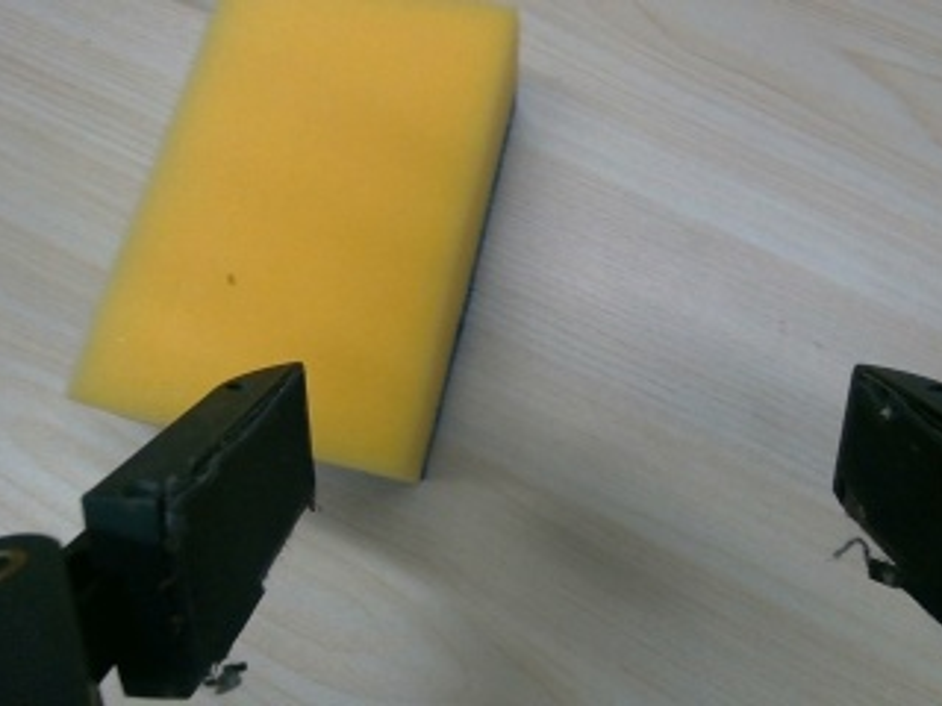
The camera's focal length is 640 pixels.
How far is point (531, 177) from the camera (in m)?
0.17
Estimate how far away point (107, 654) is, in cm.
6.1
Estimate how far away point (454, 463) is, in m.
0.15
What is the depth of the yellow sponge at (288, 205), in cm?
13.5
